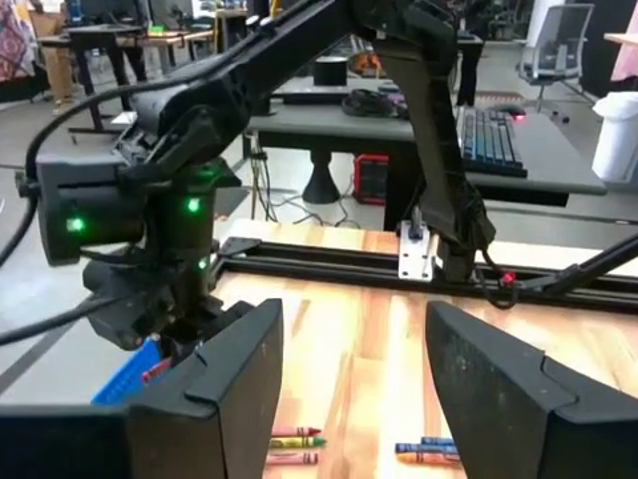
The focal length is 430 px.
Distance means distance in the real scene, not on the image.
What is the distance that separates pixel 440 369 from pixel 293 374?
445mm

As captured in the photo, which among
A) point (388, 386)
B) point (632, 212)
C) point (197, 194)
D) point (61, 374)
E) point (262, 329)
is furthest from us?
point (632, 212)

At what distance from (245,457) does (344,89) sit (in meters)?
1.121

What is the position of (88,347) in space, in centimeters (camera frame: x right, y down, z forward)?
(-93.9, 44.1, 173.5)

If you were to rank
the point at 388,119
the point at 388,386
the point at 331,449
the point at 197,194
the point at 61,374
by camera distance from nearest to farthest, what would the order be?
1. the point at 197,194
2. the point at 331,449
3. the point at 388,386
4. the point at 388,119
5. the point at 61,374

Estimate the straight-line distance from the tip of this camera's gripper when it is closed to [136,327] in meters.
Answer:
0.263

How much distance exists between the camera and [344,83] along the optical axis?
124.5 cm

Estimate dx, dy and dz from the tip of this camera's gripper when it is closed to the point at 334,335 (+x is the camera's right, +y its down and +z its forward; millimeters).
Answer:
(11, 108, 464)

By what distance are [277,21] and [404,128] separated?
59.5 centimetres

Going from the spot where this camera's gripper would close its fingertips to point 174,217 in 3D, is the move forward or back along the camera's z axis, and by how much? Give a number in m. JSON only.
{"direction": "forward", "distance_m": 0.230}

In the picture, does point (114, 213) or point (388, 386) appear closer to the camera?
point (114, 213)

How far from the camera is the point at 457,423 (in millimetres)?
87

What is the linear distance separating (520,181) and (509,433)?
2.933 feet

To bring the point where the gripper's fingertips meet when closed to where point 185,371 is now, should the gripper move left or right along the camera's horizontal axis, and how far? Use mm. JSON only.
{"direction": "left", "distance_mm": 31}

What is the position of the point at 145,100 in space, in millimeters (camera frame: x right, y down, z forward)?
(-132, -106, 327)

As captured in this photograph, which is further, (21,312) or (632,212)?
(632,212)

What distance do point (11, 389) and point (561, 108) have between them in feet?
16.715

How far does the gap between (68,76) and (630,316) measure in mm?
5679

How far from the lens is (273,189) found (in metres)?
3.076

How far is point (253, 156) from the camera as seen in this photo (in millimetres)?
1065

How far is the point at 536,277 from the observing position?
25.94 inches

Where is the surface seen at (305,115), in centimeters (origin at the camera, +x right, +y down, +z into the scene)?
(-3.2, -28.7, 100.0)

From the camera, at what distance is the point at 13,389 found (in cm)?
154.6

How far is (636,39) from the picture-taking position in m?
2.601

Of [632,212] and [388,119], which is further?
[632,212]

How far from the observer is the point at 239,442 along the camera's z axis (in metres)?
0.067

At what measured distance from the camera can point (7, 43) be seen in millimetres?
4869
